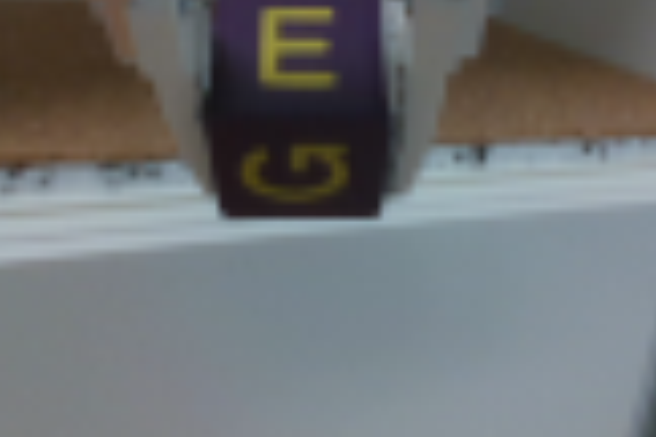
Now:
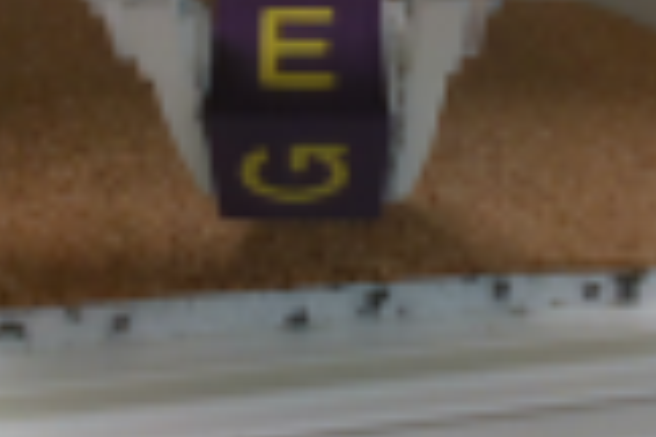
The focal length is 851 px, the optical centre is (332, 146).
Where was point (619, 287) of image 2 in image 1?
[475, 153]
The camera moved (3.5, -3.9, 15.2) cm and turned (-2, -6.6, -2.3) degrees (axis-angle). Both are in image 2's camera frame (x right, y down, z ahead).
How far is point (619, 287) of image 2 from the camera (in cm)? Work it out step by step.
Same point in image 1: (475, 153)
Lens distortion: small
Corrected for the turn = (475, 153) rotated by (2, 6.6, 2.3) degrees = (578, 131)
Disparity in y = 131 - 287 = -156 px
Pixels from centre = 131 - 146 = -15 px
Depth = (focal length * move down - pixels from centre * move ahead) / disparity = (851 * (-3.9) - (-15) * 15.2) / (-156) = (-3318.9 - (-228)) / (-156) = -3090.9 / (-156) = 19.8 cm
